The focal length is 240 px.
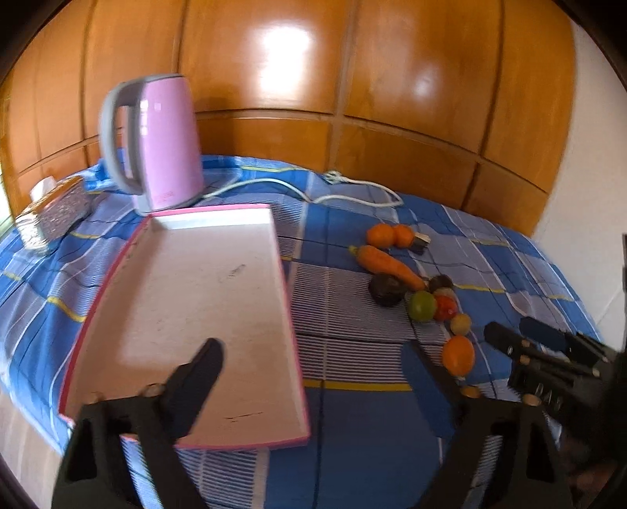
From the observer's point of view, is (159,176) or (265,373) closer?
(265,373)

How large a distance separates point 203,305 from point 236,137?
1.396 ft

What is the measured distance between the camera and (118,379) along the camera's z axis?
13.4cm

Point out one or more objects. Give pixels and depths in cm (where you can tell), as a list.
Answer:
- silver tissue box [51, 215]
- pink kettle [157, 145]: 26.9 cm

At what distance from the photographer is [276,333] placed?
7.80 inches

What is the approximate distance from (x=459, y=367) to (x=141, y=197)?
0.47 m

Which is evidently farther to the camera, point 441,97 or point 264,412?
point 441,97

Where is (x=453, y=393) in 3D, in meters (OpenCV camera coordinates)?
(0.049, 0.042, 0.065)

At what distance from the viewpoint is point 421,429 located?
0.468 feet

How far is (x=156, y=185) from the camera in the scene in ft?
1.00

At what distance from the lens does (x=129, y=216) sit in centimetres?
33.8

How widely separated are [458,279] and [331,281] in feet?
0.65

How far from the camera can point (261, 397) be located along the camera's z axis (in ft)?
0.50

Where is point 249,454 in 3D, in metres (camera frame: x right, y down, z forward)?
(-0.040, 0.119, 0.120)

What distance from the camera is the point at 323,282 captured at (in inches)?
10.40

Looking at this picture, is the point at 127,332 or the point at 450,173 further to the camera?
the point at 450,173

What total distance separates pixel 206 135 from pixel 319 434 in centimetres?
58.9

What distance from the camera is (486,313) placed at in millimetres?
257
